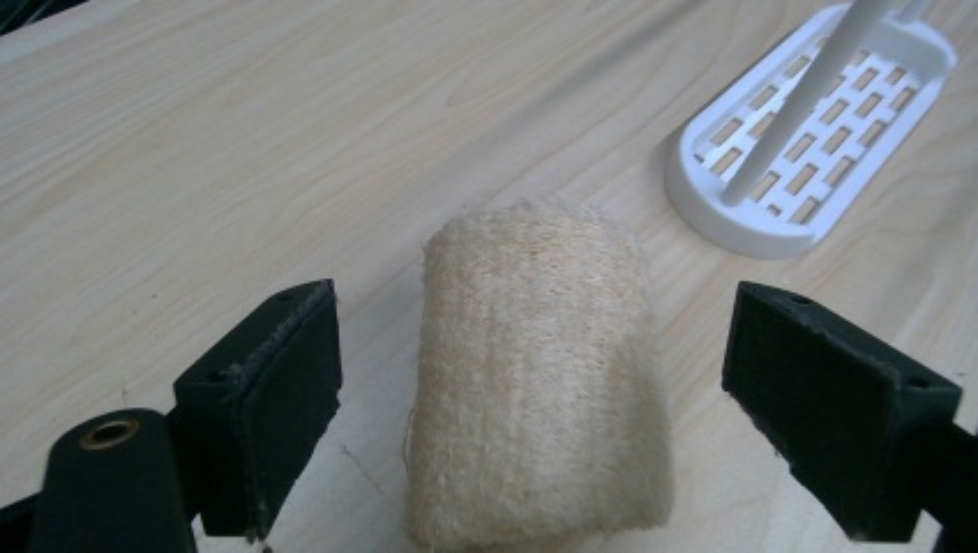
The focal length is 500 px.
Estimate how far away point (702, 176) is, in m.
0.185
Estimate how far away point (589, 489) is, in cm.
9.0
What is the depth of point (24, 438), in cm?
14.9
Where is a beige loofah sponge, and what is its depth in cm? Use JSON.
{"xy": [536, 381], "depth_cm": 10.1}
